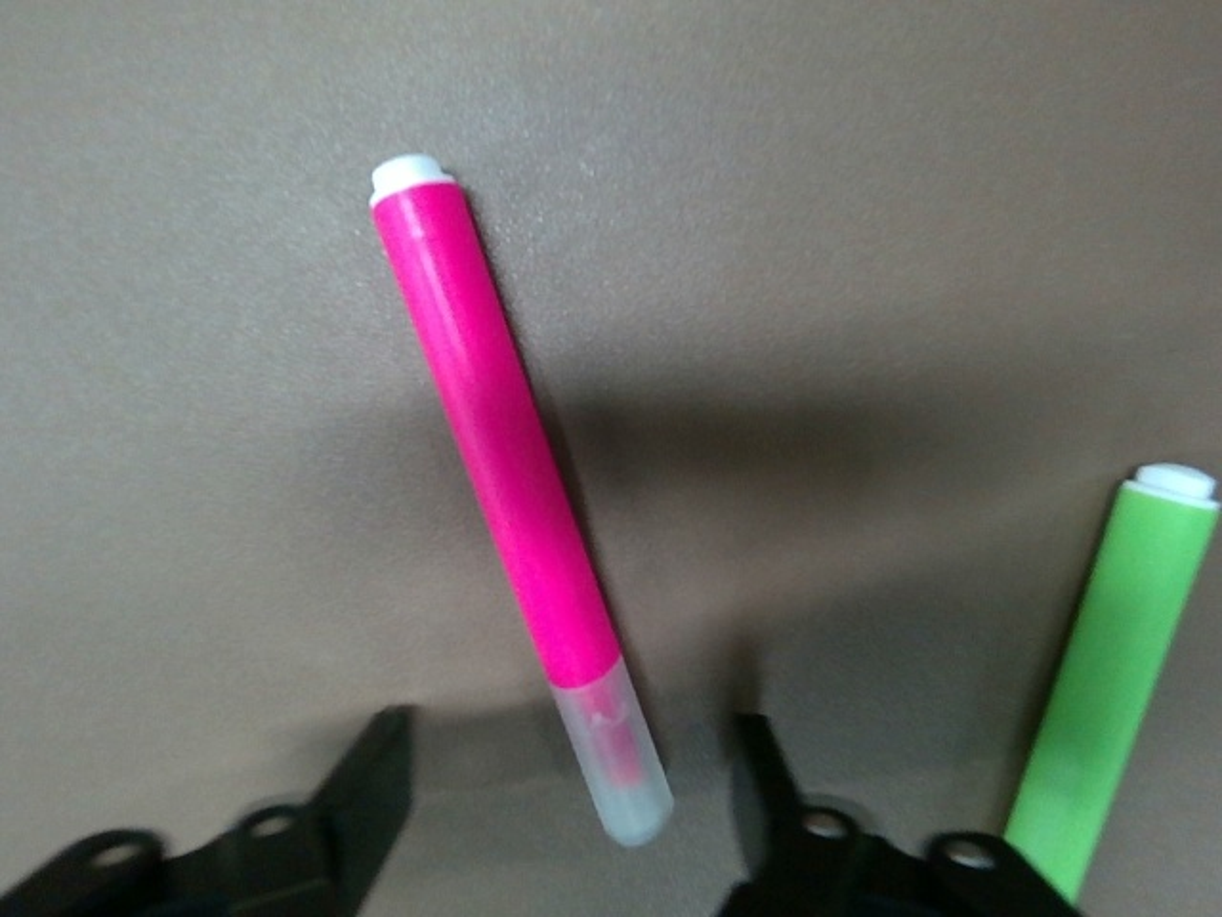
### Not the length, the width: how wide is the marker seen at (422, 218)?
0.014 metres

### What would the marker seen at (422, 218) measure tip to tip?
0.131 metres

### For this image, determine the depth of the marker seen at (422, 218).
0.117 metres

